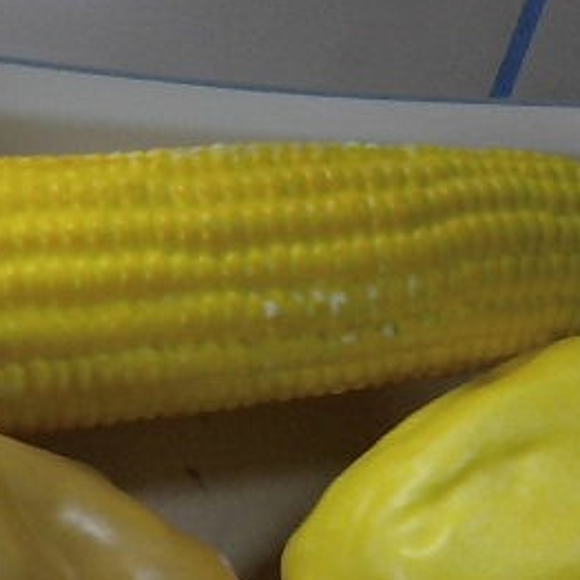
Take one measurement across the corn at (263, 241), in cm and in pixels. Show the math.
True size ≈ 4.5 cm
Edges: (258, 145), (272, 399)
Size in pixels = sqrt((272 - 258)^2 + (399 - 145)^2) = 254 px
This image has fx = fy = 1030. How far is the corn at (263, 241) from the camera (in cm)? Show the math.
Distance = focal length * true size / size in pixels = 1030 * 4.5 / 254 = 18.2 cm
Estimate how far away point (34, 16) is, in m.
0.556
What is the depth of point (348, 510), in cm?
16.7
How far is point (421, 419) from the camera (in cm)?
17.6
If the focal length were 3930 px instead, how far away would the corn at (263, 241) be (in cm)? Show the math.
Distance = focal length * true size / size in pixels = 3930 * 4.5 / 254 = 69.6 cm
